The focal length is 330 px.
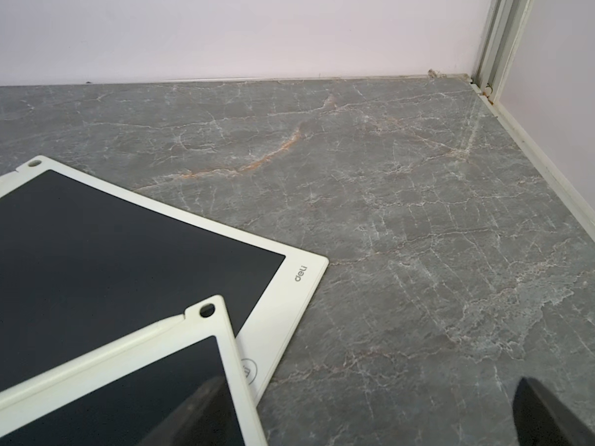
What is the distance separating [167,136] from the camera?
0.34 metres

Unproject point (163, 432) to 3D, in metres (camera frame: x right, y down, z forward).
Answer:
(-0.027, 0.042, 0.079)

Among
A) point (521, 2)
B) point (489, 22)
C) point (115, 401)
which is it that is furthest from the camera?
point (489, 22)

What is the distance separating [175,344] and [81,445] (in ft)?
0.16

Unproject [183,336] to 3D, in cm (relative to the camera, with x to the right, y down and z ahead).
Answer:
(-5.8, 5.6, 19.4)

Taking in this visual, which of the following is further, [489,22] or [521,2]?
[489,22]

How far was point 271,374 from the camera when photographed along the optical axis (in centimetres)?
17.9

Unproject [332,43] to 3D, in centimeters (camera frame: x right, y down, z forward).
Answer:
(4.5, -20.5, 39.9)

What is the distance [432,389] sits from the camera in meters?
0.16

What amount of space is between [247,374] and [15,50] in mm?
418

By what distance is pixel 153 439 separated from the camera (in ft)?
0.25

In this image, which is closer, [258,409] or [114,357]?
[258,409]

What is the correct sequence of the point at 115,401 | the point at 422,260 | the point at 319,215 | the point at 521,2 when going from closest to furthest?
the point at 115,401 < the point at 422,260 < the point at 319,215 < the point at 521,2

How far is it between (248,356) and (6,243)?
0.608 ft

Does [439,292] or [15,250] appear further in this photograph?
[15,250]

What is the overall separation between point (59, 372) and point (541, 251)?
0.29m

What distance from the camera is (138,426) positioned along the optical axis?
171mm

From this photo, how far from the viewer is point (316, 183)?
27.6cm

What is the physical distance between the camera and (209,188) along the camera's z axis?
0.28 meters

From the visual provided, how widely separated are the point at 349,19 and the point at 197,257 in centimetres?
31.3

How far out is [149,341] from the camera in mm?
196

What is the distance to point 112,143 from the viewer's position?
33.4 cm

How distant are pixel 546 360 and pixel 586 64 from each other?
0.27 metres
